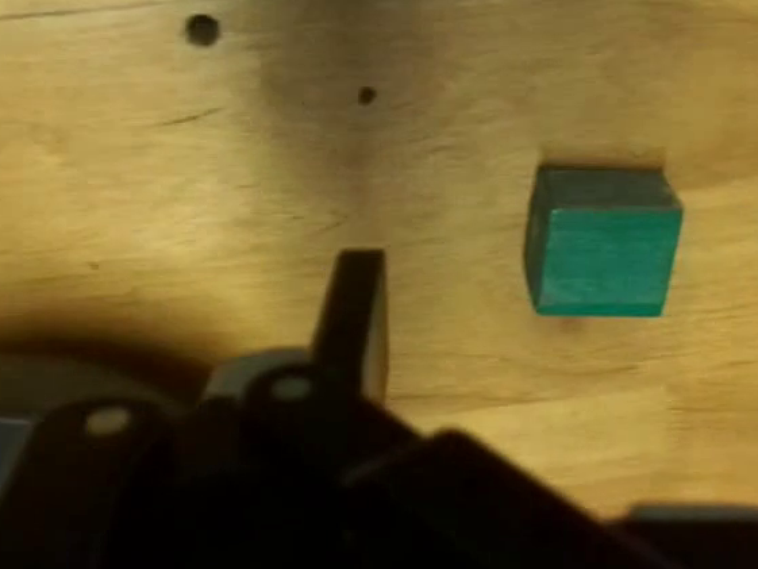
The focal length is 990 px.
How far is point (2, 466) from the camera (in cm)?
32.7
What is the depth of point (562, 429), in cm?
35.2
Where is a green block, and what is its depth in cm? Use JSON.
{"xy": [605, 208], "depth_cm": 28.8}
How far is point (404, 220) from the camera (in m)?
0.311
